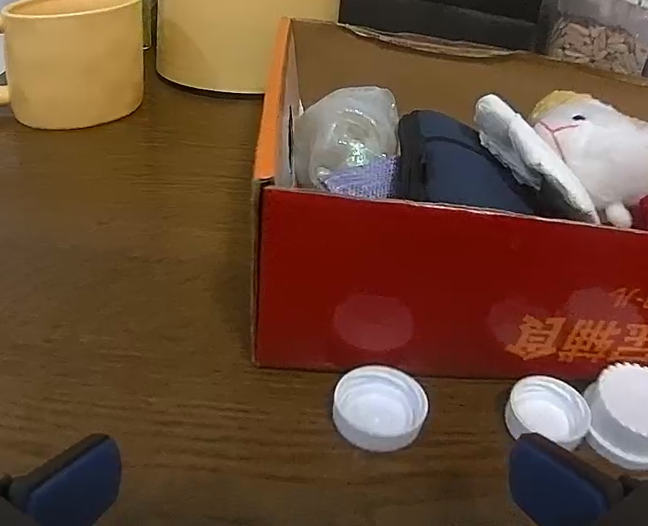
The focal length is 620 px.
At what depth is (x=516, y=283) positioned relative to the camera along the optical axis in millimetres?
186

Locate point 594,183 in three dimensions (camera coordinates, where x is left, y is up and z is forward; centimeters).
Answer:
(-12.5, 3.8, 26.5)

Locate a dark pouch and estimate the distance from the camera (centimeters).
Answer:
[460, 167], 22.4 centimeters

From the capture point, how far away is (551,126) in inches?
10.56

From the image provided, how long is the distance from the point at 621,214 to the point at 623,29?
0.344m

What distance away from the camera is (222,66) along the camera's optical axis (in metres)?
0.415

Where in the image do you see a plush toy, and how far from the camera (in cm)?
[608,146], 26.0 cm

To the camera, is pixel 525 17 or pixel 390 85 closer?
pixel 390 85

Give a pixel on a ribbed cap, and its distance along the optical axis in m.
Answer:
(637, 415), 0.187 m

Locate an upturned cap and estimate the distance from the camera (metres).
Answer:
(380,407), 0.190 metres

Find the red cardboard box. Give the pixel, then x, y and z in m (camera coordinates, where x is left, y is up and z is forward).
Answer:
[526,306], at (-0.066, -0.014, 0.192)

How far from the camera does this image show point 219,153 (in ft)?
1.144

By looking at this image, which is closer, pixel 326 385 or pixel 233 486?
pixel 233 486

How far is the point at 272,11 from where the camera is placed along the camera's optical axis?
0.399 meters

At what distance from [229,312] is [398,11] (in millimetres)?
397

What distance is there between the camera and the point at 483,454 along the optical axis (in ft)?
0.616

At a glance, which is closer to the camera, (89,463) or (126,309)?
(89,463)

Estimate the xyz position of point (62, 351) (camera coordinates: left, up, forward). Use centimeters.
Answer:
(9.5, -3.2, 20.7)

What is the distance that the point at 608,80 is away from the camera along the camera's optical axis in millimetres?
372

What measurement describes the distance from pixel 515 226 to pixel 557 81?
0.251 m

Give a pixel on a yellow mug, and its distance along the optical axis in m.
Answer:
(74, 68), 0.342 m

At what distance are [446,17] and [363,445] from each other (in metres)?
0.454

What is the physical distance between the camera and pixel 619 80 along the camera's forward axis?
14.66 inches
